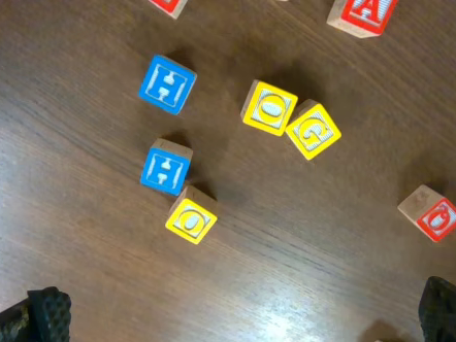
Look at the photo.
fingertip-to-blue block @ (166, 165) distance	16.4 cm
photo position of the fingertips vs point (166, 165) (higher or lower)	lower
